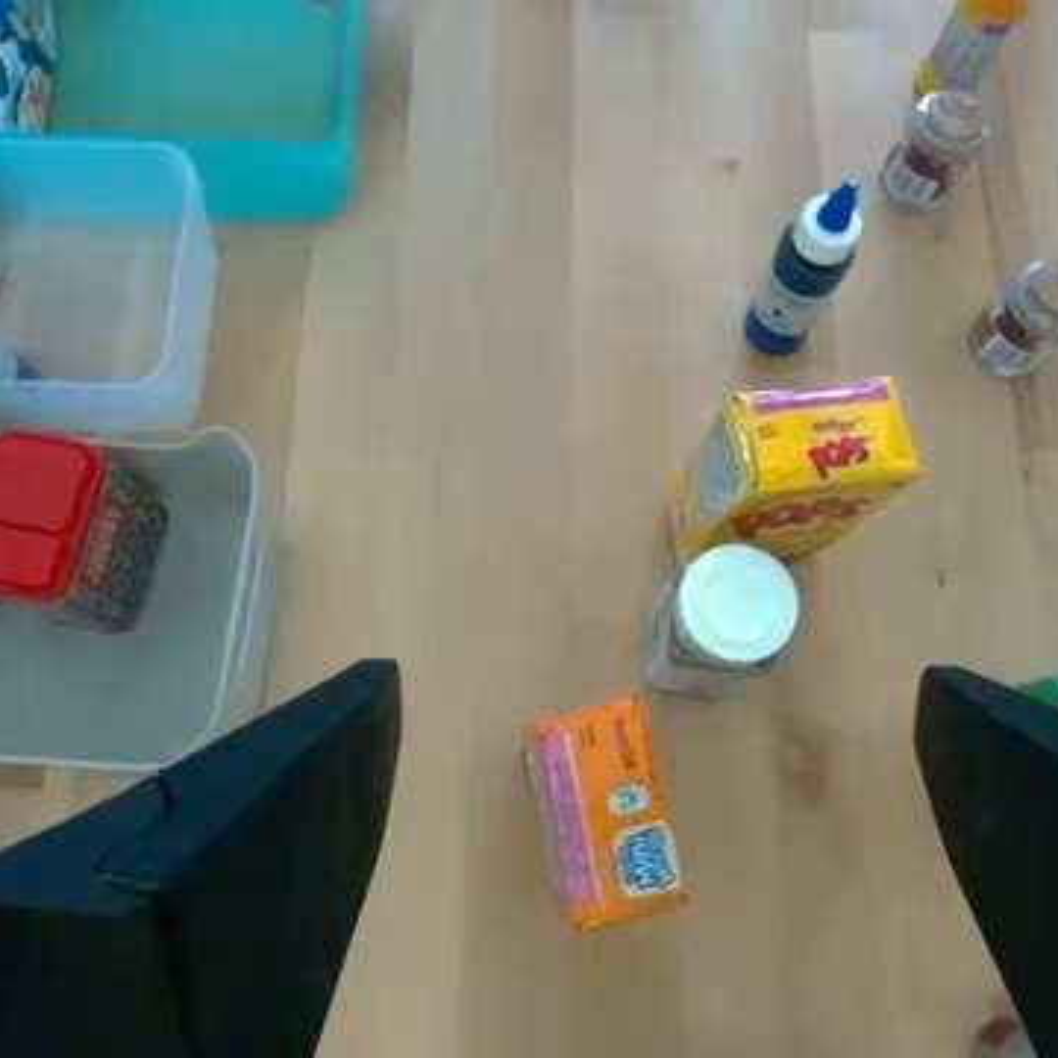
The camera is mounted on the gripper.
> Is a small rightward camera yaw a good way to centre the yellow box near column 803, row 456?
yes
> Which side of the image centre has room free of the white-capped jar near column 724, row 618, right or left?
left
